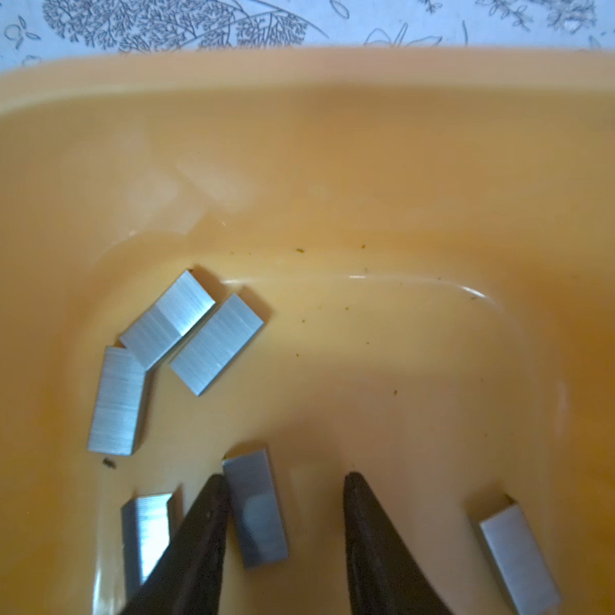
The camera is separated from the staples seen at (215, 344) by 9.7cm.
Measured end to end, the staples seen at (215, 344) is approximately 2.6cm.
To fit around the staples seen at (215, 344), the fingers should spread 1.2cm.
